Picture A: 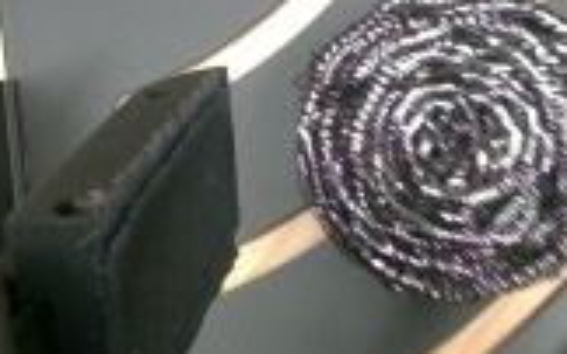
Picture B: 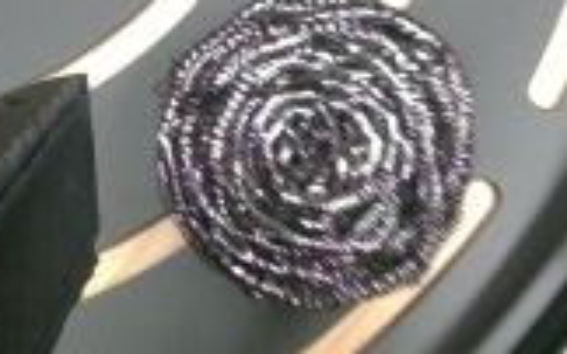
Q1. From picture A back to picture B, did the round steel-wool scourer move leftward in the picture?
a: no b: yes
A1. b

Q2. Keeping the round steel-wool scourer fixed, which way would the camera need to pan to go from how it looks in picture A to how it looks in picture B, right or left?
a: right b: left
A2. a

